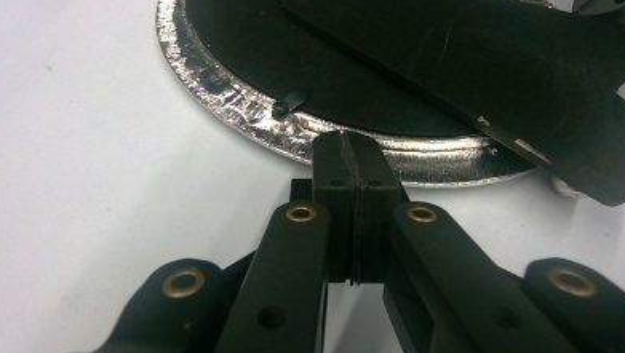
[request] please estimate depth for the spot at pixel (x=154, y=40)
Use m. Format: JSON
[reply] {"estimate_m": 0.144}
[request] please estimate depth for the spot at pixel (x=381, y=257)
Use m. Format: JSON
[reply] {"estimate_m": 0.080}
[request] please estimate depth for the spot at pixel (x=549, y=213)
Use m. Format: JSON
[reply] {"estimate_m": 0.102}
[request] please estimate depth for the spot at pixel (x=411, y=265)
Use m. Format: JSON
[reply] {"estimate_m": 0.064}
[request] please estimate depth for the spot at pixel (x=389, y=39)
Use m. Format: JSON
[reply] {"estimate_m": 0.118}
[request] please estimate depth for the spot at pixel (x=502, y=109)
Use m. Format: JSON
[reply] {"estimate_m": 0.097}
